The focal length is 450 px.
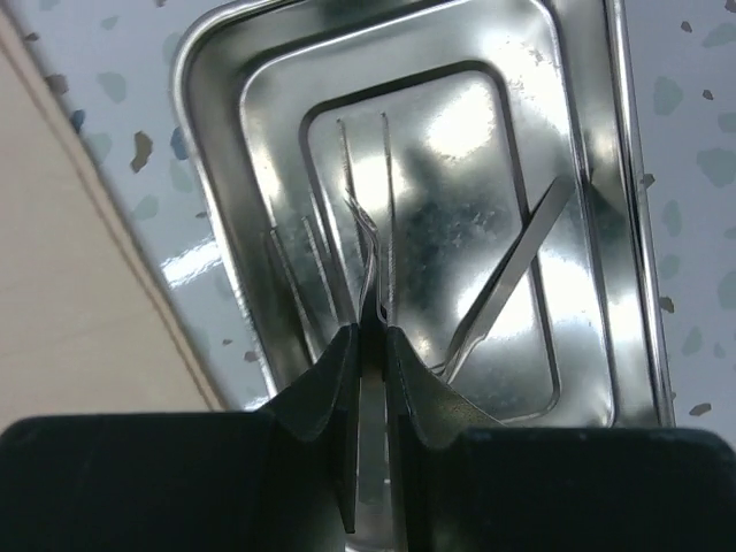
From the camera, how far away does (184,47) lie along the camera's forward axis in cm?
16.1

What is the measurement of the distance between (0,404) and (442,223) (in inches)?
10.40

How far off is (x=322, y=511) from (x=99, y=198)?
215 millimetres

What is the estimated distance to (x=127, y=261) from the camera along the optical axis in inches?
8.90

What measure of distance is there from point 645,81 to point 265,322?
190 millimetres

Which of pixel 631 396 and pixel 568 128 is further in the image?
pixel 631 396

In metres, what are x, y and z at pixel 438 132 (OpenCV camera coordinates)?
(0.027, -0.067, 0.200)

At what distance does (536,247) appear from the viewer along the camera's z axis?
0.208 metres

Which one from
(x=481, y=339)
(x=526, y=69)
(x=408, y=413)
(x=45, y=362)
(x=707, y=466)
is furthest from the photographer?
(x=45, y=362)

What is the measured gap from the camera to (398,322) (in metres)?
0.224

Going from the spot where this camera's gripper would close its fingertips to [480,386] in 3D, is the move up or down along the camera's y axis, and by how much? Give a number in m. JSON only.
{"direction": "down", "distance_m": 0.035}

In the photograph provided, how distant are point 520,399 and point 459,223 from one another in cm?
9.5

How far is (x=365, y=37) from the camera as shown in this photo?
19.3 cm

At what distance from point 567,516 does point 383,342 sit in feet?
0.374

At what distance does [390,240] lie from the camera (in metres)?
0.214

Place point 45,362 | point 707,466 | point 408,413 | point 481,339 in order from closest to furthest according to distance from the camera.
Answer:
1. point 707,466
2. point 408,413
3. point 481,339
4. point 45,362

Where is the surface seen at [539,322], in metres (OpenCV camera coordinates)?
(0.078, 0.019, 0.218)

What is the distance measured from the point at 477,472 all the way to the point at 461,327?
0.631ft

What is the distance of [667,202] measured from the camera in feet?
0.657

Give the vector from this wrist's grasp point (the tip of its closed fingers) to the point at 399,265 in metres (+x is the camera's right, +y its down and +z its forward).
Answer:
(0.012, -0.027, 0.067)

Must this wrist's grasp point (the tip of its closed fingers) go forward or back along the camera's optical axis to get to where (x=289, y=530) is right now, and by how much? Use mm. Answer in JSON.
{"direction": "back", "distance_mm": 100}

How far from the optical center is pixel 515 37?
0.188 meters

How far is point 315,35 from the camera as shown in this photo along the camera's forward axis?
0.624 ft

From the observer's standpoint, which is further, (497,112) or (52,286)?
(52,286)

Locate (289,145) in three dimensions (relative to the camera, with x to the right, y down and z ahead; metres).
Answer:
(-0.040, -0.063, 0.207)

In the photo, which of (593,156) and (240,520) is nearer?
(240,520)

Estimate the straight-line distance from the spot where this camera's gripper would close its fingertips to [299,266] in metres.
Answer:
0.085
